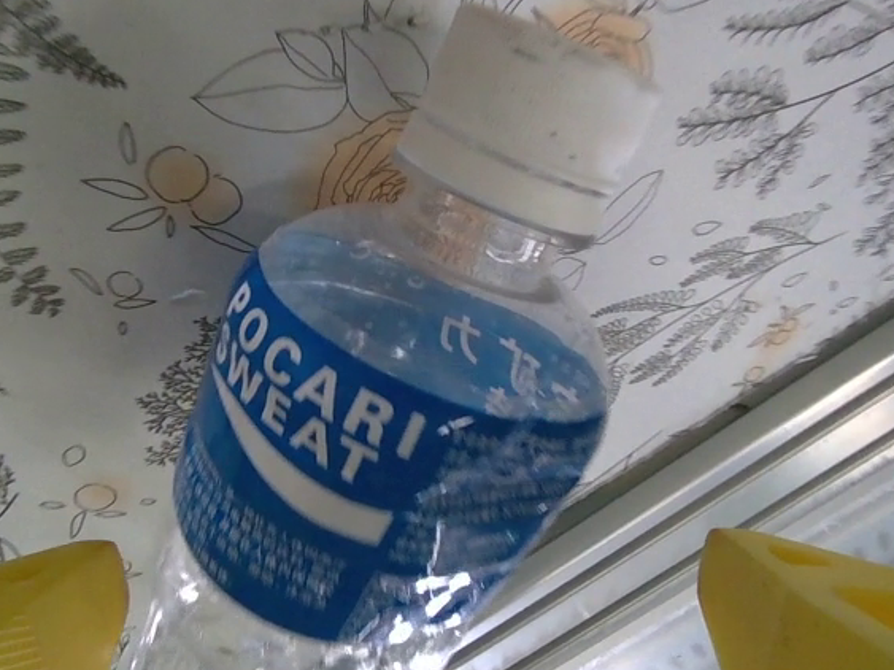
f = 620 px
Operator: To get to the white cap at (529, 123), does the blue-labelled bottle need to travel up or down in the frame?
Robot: Up.
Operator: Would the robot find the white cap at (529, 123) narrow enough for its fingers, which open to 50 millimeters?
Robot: Yes.
